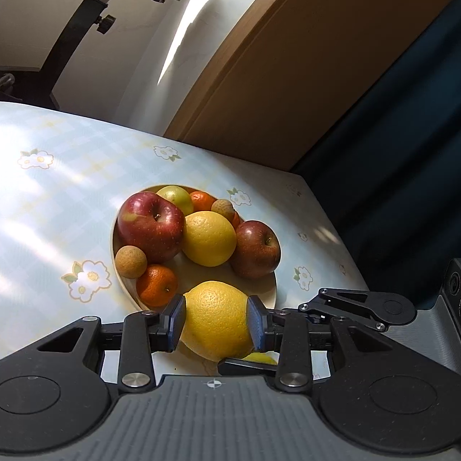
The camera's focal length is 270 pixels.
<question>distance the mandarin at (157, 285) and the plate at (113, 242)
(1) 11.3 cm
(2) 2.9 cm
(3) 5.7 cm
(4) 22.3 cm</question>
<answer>3</answer>
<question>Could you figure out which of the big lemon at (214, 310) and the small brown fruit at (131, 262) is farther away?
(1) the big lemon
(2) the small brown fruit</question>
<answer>2</answer>
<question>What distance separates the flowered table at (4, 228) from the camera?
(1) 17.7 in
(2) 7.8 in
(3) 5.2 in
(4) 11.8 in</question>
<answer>2</answer>
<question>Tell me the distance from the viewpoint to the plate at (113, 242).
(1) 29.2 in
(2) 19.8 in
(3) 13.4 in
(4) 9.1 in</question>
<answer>4</answer>
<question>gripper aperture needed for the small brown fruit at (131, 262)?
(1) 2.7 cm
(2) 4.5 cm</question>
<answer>1</answer>
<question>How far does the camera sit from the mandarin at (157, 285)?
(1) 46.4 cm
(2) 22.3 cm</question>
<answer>2</answer>
